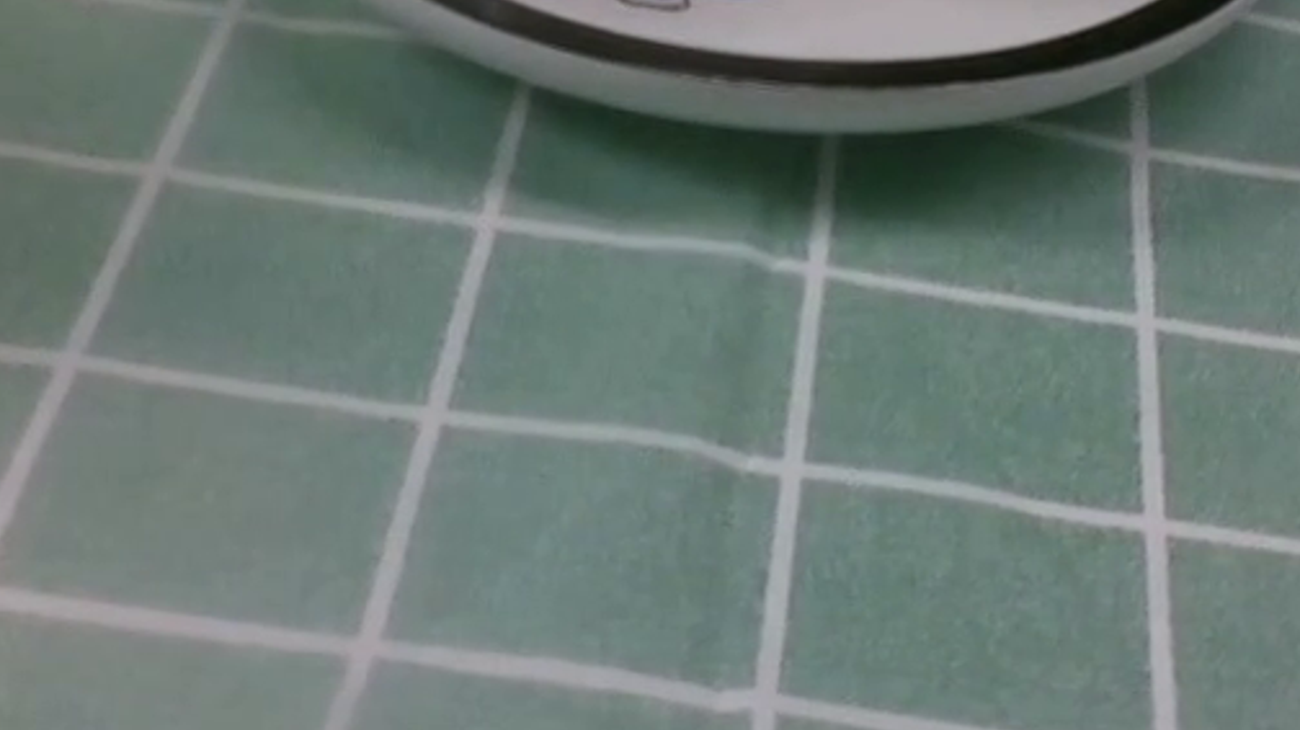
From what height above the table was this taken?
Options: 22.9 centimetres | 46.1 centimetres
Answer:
22.9 centimetres
